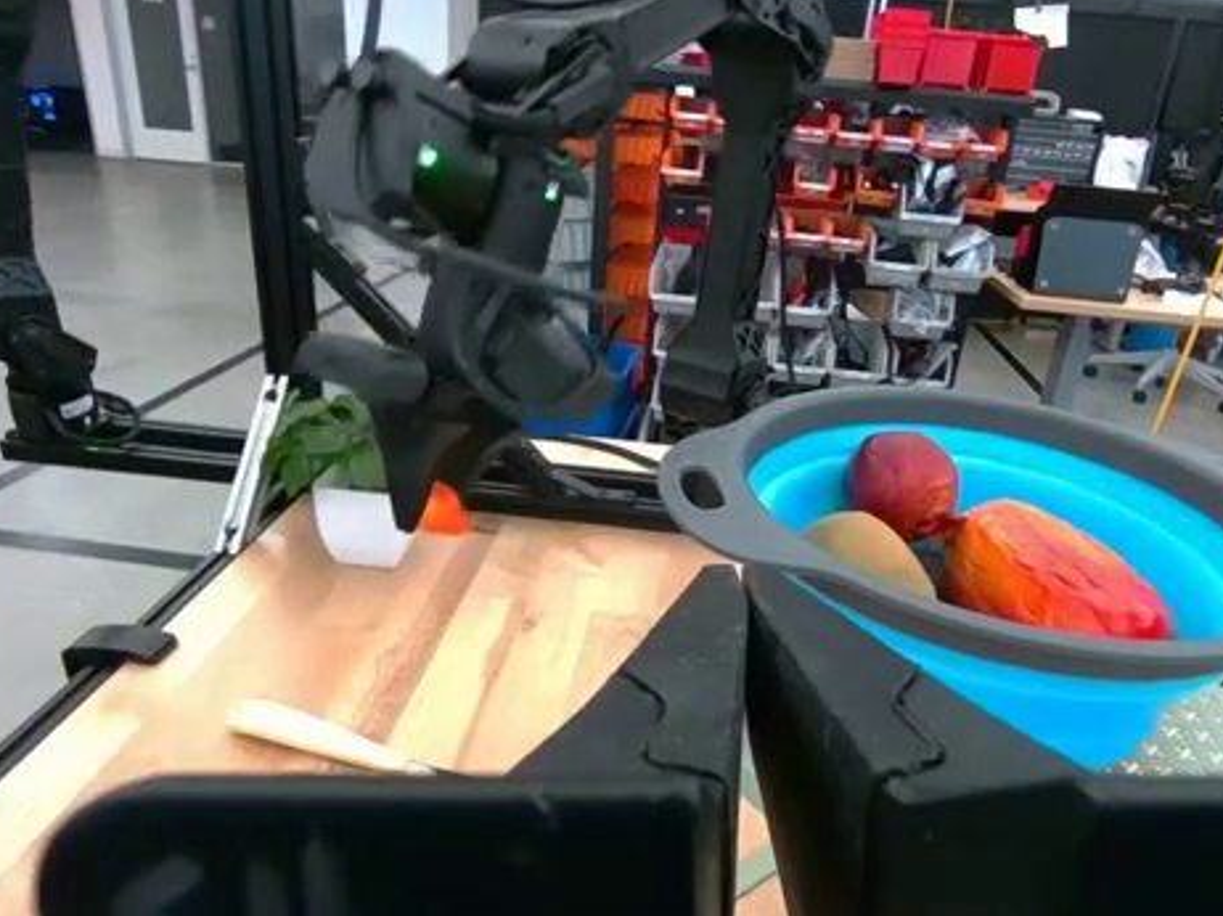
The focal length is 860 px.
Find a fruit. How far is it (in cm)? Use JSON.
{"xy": [1039, 575], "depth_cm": 30.4}
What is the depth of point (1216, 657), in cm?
22.0
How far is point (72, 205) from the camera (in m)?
5.196
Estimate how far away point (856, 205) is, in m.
2.163
